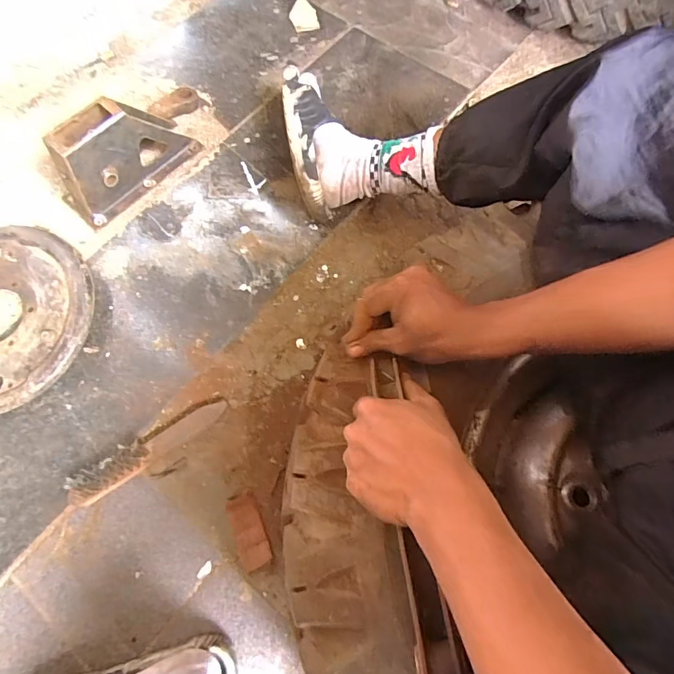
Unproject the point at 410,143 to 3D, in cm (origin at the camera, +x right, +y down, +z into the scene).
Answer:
(10.5, -27.6, 63.7)

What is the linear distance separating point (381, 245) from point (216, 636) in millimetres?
591

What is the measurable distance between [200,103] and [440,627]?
2.867ft

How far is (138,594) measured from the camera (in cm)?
56.2

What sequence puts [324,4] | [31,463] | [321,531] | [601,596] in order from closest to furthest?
[601,596]
[321,531]
[31,463]
[324,4]

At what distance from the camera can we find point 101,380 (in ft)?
2.146

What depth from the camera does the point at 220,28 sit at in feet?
2.920

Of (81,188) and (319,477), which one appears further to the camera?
(81,188)

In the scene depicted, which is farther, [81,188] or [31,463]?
[81,188]

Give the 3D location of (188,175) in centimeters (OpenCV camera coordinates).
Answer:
(-25.7, -27.9, 77.5)

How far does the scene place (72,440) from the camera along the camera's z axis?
62.2cm

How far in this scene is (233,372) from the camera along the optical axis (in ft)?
2.190

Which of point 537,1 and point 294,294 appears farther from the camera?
point 537,1

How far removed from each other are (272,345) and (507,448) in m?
0.359

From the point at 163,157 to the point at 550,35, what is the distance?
0.748 m

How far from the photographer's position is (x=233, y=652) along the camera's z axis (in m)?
0.528

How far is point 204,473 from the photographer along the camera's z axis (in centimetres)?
61.9

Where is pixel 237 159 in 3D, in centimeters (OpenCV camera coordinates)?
(-17.7, -31.5, 79.0)

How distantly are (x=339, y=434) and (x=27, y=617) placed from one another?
0.459 m

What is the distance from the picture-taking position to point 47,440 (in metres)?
0.620

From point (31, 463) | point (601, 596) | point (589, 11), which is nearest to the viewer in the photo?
point (601, 596)

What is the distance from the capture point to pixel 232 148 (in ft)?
2.607

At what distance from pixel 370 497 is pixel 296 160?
53.0 cm
